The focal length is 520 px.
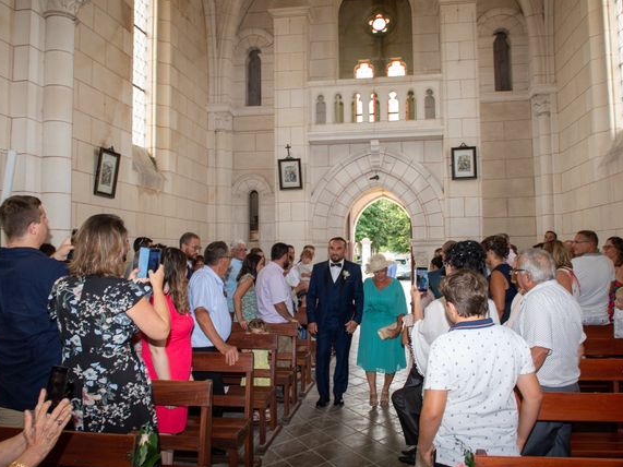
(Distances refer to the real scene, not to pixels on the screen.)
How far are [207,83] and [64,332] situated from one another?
425 inches

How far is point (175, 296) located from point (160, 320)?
3.06 feet

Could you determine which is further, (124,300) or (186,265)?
(186,265)

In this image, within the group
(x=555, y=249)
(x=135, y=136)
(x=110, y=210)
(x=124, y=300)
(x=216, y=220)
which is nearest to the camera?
(x=124, y=300)

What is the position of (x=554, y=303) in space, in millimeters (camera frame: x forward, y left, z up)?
(2933, -1389, -401)

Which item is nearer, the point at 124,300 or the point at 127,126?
the point at 124,300

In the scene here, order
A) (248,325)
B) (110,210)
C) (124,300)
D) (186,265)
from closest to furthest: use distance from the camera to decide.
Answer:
(124,300), (186,265), (248,325), (110,210)

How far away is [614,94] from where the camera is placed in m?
8.44

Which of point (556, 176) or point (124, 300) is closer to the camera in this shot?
point (124, 300)

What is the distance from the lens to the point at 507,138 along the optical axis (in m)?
12.2

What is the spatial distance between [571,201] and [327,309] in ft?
22.5

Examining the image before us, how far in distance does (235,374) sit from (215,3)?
978 centimetres

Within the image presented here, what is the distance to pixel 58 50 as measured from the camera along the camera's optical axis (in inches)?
261

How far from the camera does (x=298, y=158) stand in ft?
35.1

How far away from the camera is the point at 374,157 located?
36.1 ft

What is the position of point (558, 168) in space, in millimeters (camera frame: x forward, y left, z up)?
(11009, -5306, 1398)

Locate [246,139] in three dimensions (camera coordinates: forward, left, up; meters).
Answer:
(12.87, 1.63, 2.36)

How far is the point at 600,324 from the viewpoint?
522 centimetres

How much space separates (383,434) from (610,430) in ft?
6.06

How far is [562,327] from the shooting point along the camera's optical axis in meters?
2.92

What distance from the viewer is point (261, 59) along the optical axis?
13.1 meters

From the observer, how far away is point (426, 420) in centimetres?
226

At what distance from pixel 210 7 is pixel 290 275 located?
7522 mm
